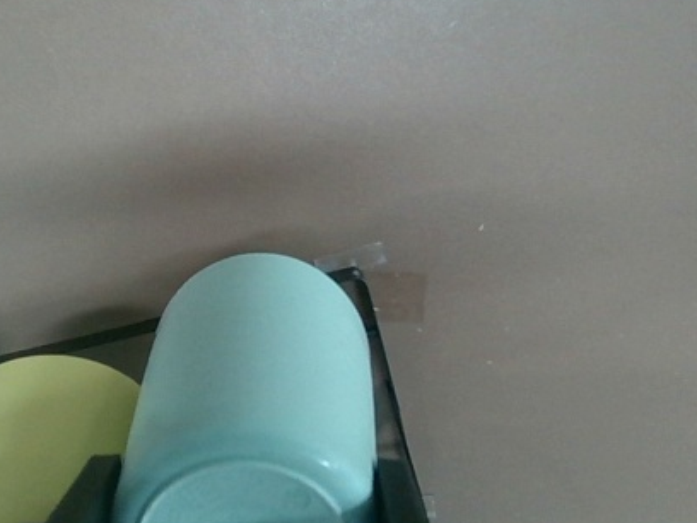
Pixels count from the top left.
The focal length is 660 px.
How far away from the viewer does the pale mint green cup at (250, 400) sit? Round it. approximately 5 inches
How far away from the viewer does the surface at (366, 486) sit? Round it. approximately 5 inches
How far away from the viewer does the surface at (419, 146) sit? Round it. approximately 11 inches
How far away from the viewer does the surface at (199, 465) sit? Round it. approximately 5 inches
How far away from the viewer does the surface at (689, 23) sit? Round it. approximately 11 inches
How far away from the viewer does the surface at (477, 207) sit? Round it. approximately 11 inches
